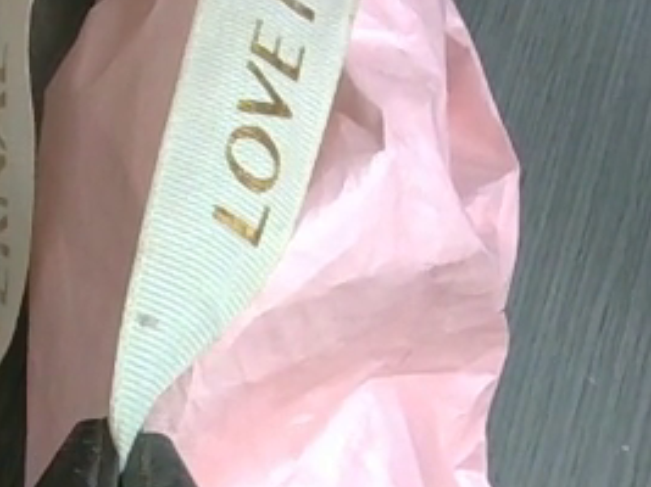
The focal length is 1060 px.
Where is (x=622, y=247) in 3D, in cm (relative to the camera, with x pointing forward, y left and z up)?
(29.1, -7.5, -0.2)

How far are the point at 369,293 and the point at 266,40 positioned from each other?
48 mm

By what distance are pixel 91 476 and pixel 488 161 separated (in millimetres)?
111

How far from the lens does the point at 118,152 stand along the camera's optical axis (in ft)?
0.509

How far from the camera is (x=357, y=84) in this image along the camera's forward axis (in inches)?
7.04

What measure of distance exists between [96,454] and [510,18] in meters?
0.196

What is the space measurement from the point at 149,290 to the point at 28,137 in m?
0.050

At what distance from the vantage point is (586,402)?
272 mm

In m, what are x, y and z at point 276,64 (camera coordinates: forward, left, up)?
(0.153, 0.008, 0.025)

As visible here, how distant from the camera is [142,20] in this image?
0.171m

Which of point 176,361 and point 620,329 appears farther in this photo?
point 620,329

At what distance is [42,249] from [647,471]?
0.578 feet

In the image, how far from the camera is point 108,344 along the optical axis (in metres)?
0.141

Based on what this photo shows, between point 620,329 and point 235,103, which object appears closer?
point 235,103

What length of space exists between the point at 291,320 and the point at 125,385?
4.4 centimetres

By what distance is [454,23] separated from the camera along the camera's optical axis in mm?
207

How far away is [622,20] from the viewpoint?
30.8 centimetres

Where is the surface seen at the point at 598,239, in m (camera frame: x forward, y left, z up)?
(0.287, -0.068, 0.000)

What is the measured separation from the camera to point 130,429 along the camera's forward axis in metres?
0.130

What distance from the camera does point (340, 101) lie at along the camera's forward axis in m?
0.179
